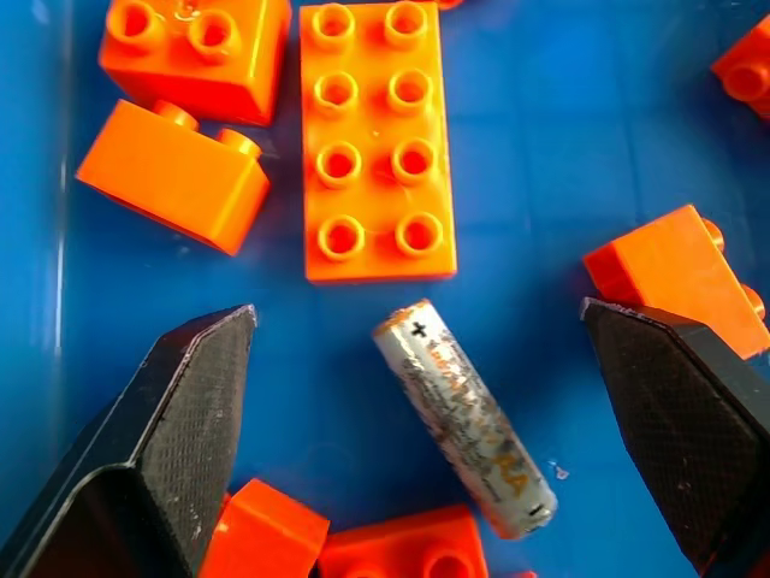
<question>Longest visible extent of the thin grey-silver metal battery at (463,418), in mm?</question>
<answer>roughly 48 mm</answer>
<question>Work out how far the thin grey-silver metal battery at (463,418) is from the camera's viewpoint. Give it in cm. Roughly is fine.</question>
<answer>roughly 9 cm</answer>
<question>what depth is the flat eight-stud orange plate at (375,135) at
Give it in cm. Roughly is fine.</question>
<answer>roughly 9 cm</answer>
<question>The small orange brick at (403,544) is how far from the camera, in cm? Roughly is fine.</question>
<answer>roughly 9 cm</answer>
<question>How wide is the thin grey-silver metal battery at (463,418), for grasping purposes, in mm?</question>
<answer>roughly 14 mm</answer>
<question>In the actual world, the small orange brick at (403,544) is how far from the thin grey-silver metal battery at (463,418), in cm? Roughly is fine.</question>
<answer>roughly 3 cm</answer>
